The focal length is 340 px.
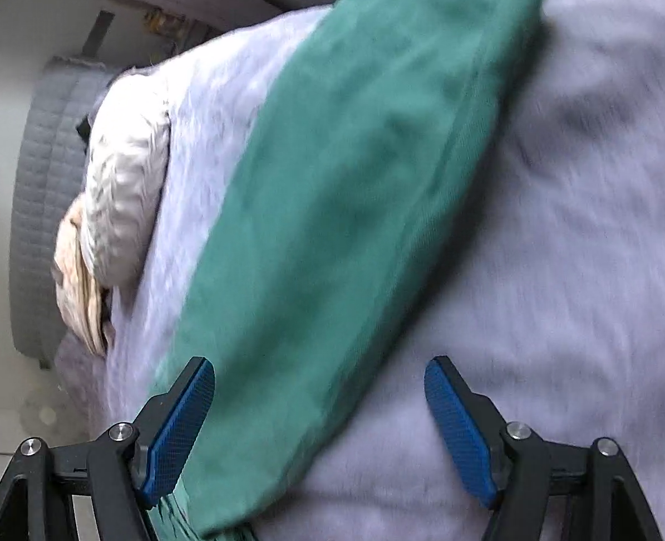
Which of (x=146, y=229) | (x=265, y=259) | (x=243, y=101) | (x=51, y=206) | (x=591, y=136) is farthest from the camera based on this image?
(x=51, y=206)

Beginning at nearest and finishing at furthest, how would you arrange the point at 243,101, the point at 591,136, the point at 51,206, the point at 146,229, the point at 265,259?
the point at 591,136, the point at 265,259, the point at 243,101, the point at 146,229, the point at 51,206

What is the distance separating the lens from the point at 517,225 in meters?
0.104

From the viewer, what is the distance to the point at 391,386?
0.133 metres

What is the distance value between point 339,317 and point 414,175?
6.5cm

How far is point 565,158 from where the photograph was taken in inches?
3.52

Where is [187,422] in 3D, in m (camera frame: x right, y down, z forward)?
(-0.043, 0.046, 0.089)

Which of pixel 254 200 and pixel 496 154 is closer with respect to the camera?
pixel 496 154

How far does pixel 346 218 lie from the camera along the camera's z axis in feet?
0.463

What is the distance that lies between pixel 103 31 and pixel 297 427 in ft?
6.371

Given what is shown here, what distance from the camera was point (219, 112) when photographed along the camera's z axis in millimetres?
263

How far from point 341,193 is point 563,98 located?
0.097m

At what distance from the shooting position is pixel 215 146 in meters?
0.269

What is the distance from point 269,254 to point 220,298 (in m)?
0.058

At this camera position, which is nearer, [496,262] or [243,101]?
[496,262]

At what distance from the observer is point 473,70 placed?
0.098 m

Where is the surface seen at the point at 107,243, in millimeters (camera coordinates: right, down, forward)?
(-339, -41, 438)

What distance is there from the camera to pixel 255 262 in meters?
0.182

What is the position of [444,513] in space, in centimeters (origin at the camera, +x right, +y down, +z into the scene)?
(4.3, 9.0, 9.9)

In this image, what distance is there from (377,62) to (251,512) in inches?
10.22

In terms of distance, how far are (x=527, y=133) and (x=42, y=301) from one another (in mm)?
1994

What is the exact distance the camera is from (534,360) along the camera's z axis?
0.093m
